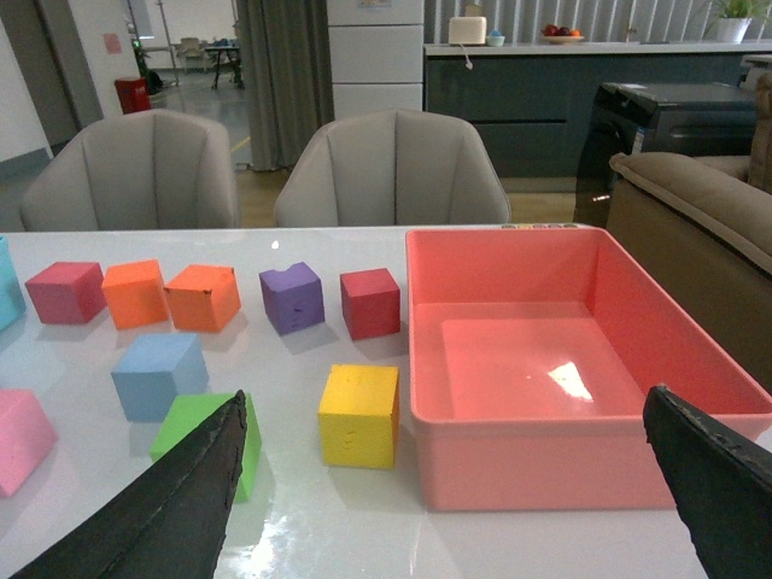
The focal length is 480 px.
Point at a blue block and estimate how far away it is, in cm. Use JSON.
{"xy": [162, 367], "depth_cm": 43.2}
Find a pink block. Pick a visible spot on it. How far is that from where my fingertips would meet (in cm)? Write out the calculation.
Where the fingertips would meet: pixel (424, 403), depth ~ 10.0 cm
Pink block: pixel (28, 437), depth ~ 40.3 cm
Ahead = object depth - fingertip depth = 40.3 - 10.0 = 30.3 cm
Right of the fingertips ~ -31.2 cm
Down from the fingertips ~ 9.8 cm
Total distance = sqrt(ahead**2 + right**2 + down**2) = sqrt(30.3**2 + (-31.2)**2 + 9.8**2) = 44.6 cm
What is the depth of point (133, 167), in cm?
108.4
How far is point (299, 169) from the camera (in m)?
1.005
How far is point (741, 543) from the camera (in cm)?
7.6
